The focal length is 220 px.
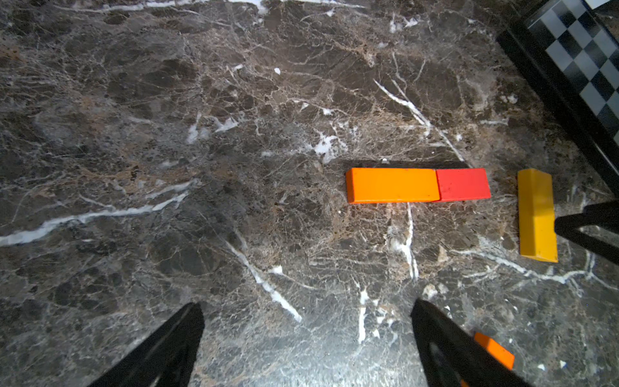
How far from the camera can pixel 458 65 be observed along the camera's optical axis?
0.267 m

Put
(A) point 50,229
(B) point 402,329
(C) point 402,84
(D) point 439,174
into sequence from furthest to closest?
(C) point 402,84, (D) point 439,174, (B) point 402,329, (A) point 50,229

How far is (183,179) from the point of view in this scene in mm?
176

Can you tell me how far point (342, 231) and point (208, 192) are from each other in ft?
0.391

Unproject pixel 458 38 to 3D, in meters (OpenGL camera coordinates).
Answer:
(0.197, 0.179, -0.277)

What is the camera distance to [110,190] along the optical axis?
0.535ft

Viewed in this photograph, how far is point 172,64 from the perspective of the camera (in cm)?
19.2

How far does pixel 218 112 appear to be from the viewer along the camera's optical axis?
0.631 ft

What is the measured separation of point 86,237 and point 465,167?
34.8 centimetres

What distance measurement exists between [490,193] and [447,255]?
0.090m

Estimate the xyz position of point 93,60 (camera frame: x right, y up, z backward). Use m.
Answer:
(-0.174, 0.098, -0.178)

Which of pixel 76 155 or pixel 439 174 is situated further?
pixel 439 174

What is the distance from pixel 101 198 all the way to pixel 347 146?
205 mm

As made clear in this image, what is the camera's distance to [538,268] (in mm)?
233

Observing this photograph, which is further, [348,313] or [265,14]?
[265,14]

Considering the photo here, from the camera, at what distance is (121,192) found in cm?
16.5

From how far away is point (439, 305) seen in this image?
201mm

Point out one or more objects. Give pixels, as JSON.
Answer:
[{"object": "black-and-grey checkered board", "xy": [586, 60]}]
